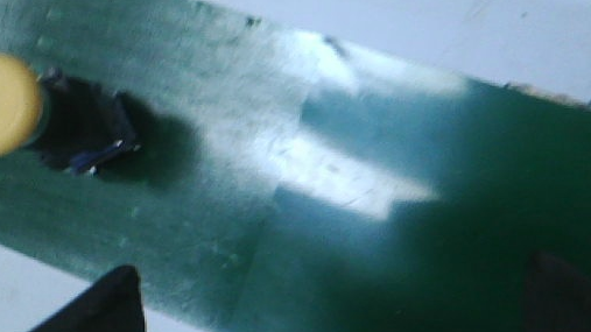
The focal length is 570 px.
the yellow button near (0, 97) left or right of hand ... Left.
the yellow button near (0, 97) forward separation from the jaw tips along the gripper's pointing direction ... 4 inches.
